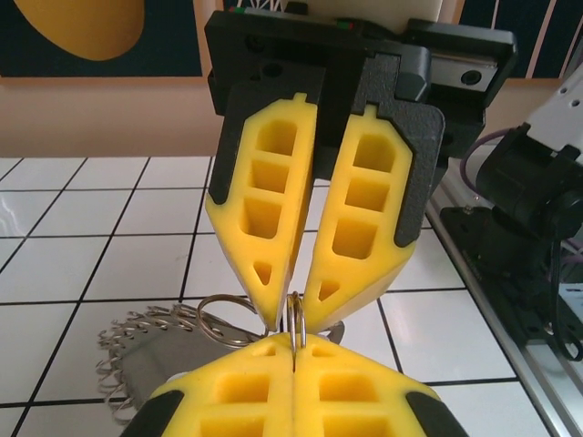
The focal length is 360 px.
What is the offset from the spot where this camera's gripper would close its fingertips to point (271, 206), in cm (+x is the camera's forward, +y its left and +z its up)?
(0.8, 0.7, 3.8)

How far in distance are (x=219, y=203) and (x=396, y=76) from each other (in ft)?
0.207

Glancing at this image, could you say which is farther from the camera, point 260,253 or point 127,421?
point 127,421

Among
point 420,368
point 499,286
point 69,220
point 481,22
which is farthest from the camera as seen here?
point 481,22

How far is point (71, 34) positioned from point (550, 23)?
72.7 centimetres

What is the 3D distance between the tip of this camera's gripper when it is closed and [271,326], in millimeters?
9

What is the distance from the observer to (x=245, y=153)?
0.103 m

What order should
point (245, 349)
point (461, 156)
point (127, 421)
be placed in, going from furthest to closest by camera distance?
point (127, 421) > point (461, 156) > point (245, 349)

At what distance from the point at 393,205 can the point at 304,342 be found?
0.141 feet

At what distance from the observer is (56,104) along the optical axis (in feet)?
1.907

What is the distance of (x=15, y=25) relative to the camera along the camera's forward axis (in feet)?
1.683

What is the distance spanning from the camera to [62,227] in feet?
1.456

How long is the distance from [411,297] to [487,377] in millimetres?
96

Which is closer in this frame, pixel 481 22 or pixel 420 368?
pixel 420 368

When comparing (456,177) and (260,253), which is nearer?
(260,253)

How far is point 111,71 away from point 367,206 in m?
0.589

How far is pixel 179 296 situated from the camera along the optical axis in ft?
1.199

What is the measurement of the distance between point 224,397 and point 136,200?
1.529 feet

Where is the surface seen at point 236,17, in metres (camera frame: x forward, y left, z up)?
(0.115, 0.017, 0.065)

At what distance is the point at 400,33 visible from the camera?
0.405 ft

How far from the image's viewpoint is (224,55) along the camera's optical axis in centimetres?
12.1

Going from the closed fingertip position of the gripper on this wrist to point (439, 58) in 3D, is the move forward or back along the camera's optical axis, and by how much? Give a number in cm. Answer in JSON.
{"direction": "forward", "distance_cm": 2.3}

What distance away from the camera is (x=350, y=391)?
0.074 m

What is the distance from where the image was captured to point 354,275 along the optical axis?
0.312ft

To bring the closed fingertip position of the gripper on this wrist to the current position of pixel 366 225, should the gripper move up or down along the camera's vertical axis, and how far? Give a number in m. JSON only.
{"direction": "up", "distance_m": 0.033}

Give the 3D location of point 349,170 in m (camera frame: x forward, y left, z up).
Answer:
(0.099, -0.016, 0.014)

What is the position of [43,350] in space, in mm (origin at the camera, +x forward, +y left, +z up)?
(315, 218, -115)
